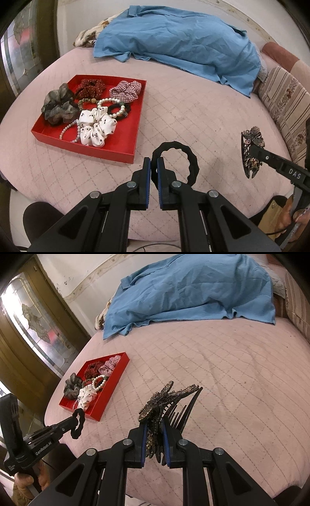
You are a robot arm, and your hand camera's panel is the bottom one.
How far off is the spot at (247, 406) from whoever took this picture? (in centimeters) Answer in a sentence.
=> The spot at (247, 406) is at a depth of 17.3 cm.
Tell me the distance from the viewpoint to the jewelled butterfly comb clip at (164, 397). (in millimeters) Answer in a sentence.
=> The jewelled butterfly comb clip at (164, 397) lies at roughly 128 mm from the camera.
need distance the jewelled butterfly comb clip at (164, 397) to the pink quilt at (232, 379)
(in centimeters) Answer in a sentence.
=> The direct distance between the jewelled butterfly comb clip at (164, 397) and the pink quilt at (232, 379) works out to 18.9 cm.
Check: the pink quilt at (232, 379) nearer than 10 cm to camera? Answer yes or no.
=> no
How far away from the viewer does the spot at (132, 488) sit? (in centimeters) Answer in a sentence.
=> The camera sees the spot at (132, 488) at a depth of 16.1 cm.
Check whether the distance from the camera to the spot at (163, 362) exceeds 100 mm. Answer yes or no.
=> yes
